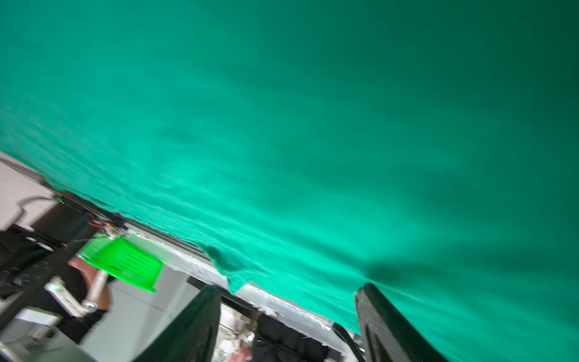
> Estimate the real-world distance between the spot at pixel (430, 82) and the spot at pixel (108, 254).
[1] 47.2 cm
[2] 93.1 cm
[2]
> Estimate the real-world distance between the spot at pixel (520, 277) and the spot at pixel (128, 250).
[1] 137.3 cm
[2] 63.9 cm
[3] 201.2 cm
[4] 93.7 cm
[4]
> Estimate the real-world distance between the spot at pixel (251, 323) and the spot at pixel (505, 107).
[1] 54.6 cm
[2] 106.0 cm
[2]
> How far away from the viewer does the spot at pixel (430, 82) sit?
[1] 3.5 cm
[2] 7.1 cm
[1]
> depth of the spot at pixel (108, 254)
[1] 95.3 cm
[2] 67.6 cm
[2]
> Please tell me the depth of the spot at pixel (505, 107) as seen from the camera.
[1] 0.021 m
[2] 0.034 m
[2]
